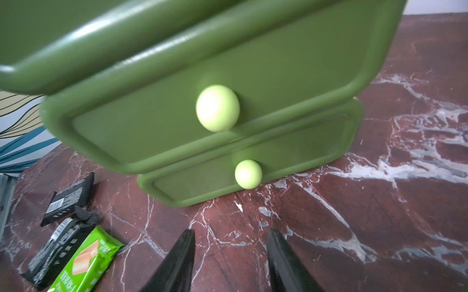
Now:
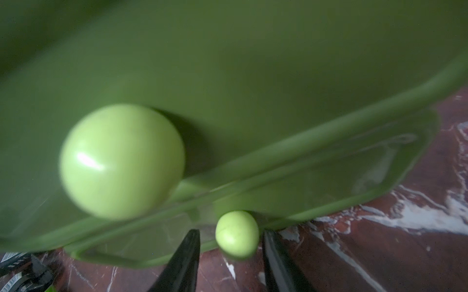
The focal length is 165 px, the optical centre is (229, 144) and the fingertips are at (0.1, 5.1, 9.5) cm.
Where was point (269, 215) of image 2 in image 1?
[268, 166]
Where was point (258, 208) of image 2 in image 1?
[262, 159]
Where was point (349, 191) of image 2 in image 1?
[319, 152]
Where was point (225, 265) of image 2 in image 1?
[235, 205]
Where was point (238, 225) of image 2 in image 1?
[250, 167]
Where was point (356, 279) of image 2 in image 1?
[320, 206]
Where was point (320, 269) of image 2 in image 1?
[298, 203]
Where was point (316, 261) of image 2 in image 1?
[296, 198]
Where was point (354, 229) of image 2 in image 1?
[322, 180]
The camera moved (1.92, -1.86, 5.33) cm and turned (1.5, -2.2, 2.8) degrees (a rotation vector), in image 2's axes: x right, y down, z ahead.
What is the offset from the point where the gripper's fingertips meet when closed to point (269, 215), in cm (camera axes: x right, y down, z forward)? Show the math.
Match in image 1: (268, 166)
Lens distortion: small
Corrected for the turn = (268, 166) rotated by (-1.5, 2.2, -2.8) degrees = (276, 169)
Shift in y = 169 - 215 = -46 px
Pixels from centre = 169 - 144 = 25 px
Depth = (focal length * move down - pixels from centre * move ahead) / shift = (165 * (-1.86) - 25 * 5.33) / (-46) = (-306.9 - 133.25) / (-46) = -440.15 / (-46) = 9.6 cm
Right of the camera ~ 2.3 cm
Down from the camera ~ 3.9 cm
From the fingertips = (right, down, depth) - fingertips = (2.3, 3.9, 9.6) - (0.1, 5.1, 9.5) = (2.2, -1.2, 0.1) cm
Between the fingers? maybe
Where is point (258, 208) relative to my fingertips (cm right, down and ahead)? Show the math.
Match in image 1: (262, 159)
Lens distortion: small
Corrected for the turn = (262, 159) rotated by (-1.5, 2.2, -2.8) degrees = (270, 162)
Shift in y = 162 - 208 = -46 px
Pixels from centre = 162 - 144 = 18 px
Depth = (focal length * move down - pixels from centre * move ahead) / shift = (165 * (-1.86) - 18 * 5.33) / (-46) = (-306.9 - 95.94) / (-46) = -402.84 / (-46) = 8.8 cm
Right of the camera ~ 1.5 cm
Down from the camera ~ 3.2 cm
From the fingertips = (right, down, depth) - fingertips = (1.5, 3.2, 8.8) - (0.1, 5.1, 9.5) = (1.4, -1.9, -0.7) cm
Between the fingers? no
